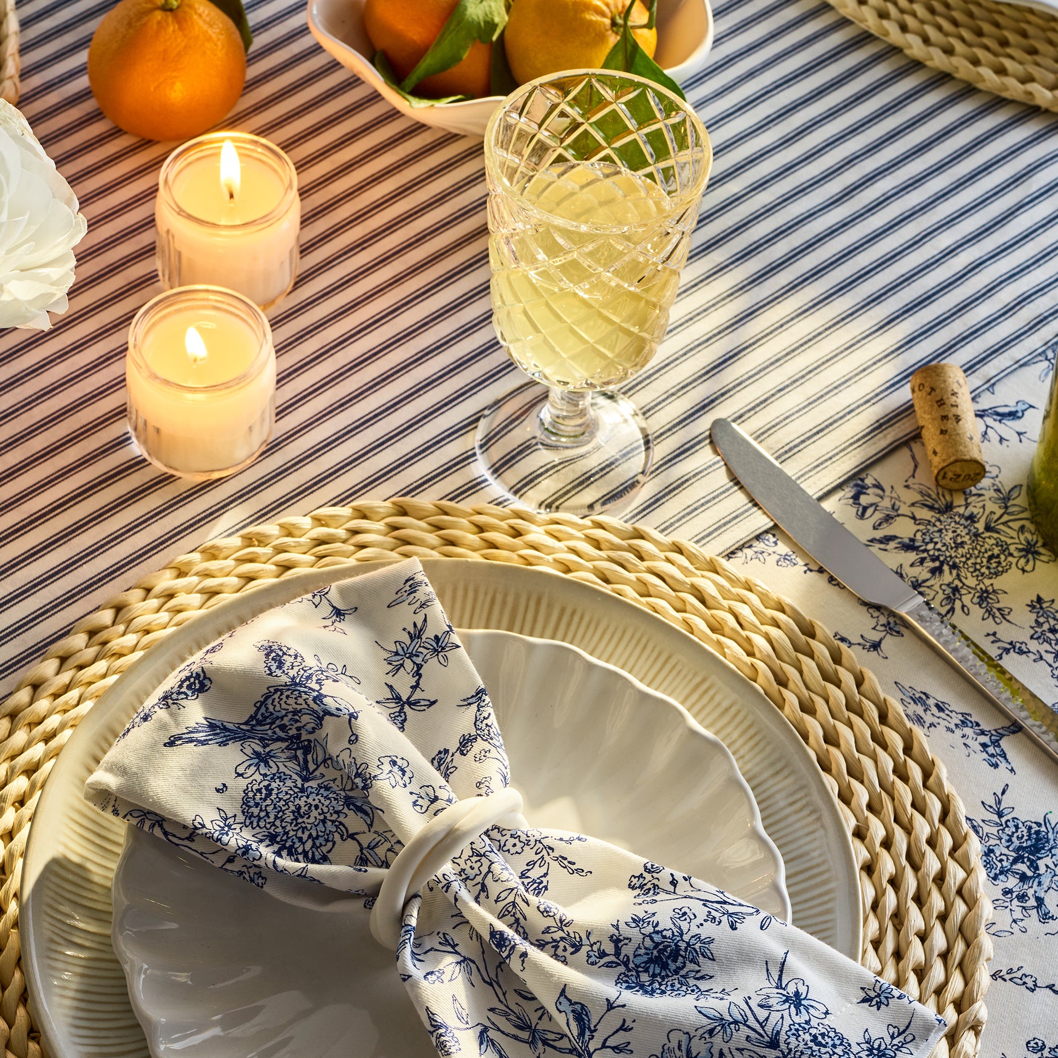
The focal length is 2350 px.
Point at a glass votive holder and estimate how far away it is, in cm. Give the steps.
Pixel: (201, 382)
Opposite edges: (199, 287), (202, 478)
Size in the image = √((202 - 199)² + (478 - 287)²) = 191 px
True size ≈ 7.7 cm
Depth = focal length × true size / size in the image = 2350 × 7.7 / 191 = 94.7 cm
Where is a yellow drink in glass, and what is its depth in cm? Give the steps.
Pixel: (584, 277)
Opposite edges: (558, 506), (607, 70)
Size in the image = √((607 - 558)² + (506 - 70)²) = 439 px
True size ≈ 17.1 cm
Depth = focal length × true size / size in the image = 2350 × 17.1 / 439 = 91.5 cm
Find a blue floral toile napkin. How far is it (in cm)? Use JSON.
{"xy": [533, 944], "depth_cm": 74.2}
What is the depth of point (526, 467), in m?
0.977
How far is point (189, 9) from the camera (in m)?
1.002
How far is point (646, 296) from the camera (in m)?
0.900
